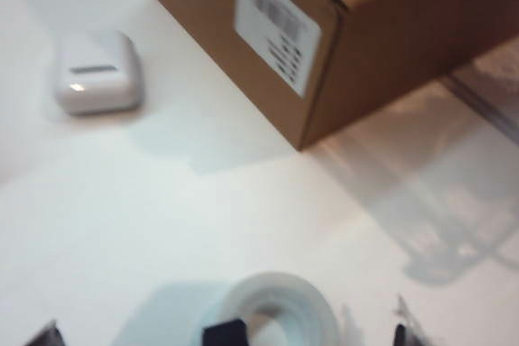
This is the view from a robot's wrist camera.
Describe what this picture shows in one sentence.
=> A brown cardboard box with a white label, a small white rounded case and a pale ring that looks like a roll of tape sit on a white surface, with dark gripper parts at the bottom edge.
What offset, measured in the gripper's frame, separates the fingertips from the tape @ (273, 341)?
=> 11 mm right / 60 mm down / 49 mm forward
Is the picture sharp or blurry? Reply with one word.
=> Blurry
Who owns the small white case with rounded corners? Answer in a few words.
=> Can't tell from the photo
